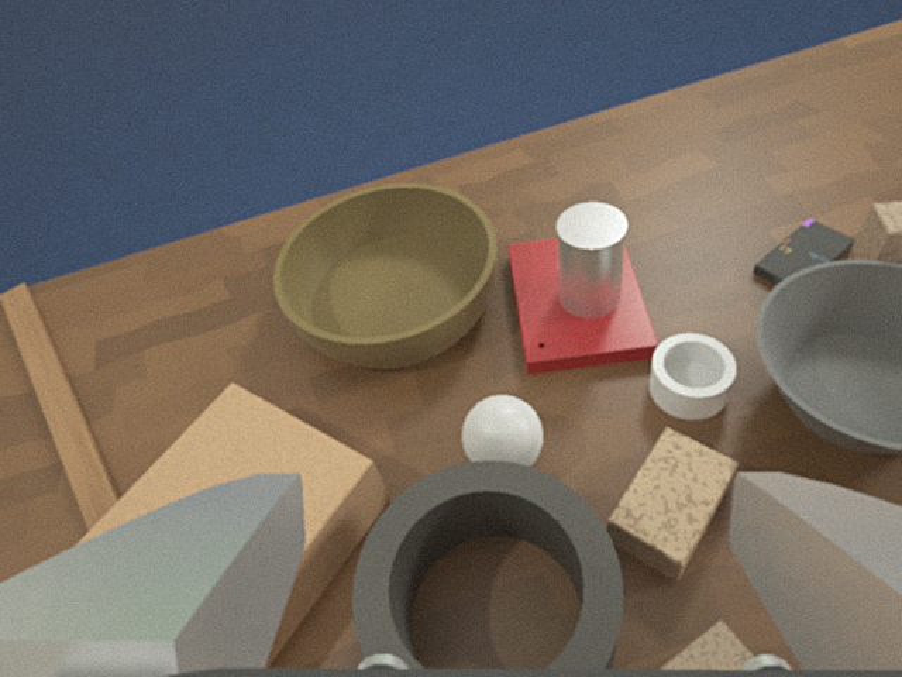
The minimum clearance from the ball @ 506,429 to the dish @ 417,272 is 4.9 centimeters.
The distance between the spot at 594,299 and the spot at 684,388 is 7.0 centimeters.
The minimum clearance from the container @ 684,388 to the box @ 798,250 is 7.2 centimeters.
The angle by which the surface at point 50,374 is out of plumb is 90 degrees.
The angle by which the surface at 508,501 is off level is 90 degrees.
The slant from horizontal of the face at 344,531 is 90 degrees.
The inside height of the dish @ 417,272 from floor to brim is 3.4 centimeters.
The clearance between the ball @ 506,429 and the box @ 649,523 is 4.4 centimeters.
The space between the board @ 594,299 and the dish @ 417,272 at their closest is 1.1 centimeters.
